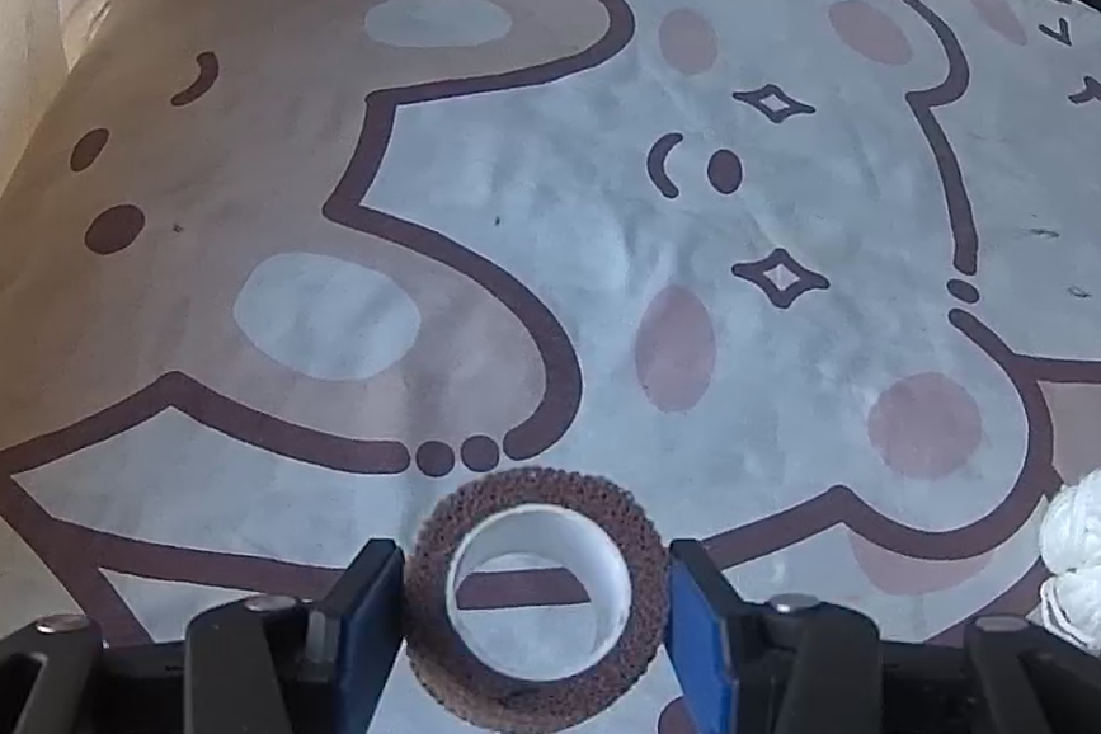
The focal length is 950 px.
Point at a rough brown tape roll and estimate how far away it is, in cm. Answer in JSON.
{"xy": [497, 702], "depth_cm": 13.5}
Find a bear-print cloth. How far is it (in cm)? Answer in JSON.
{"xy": [836, 244], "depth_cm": 36.4}
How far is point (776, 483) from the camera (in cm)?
30.1
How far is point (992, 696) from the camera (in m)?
0.08
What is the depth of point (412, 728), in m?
0.25
